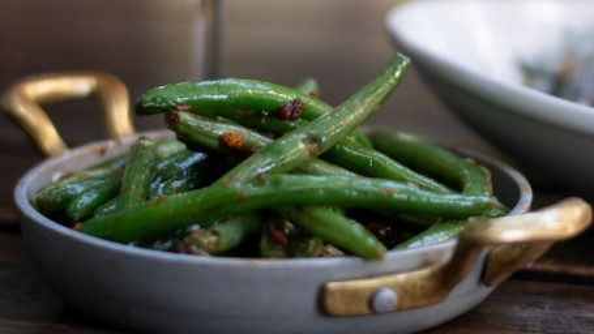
(1) Estimate, in the real 3D scene, the distance from the green bean at pixel (278, 198) to the pile of green beans at pixel (276, 175).
Solution: About 6 millimetres.
(2) Report the depth value at the green bean at pixel (278, 198).
Solution: 286 millimetres or so.
(3) The surface at (524, 123) closer than the surface at (60, 264)?
Solution: no
(4) Compute the depth of the pile of green beans in camera coordinates.
Solution: Somewhere near 288 millimetres.
(5) If you measured straight from the surface at (524, 123) to the surface at (60, 264) with a ruler, what would you get?
Solution: I get 170 millimetres.
(6) Which has the larger depth value, the surface at (90, 253) or the surface at (475, 175)?
Solution: The surface at (475, 175), by depth.
(7) Estimate the real-world distance between the surface at (90, 253) and the surface at (475, 175).
Solution: roughly 118 millimetres
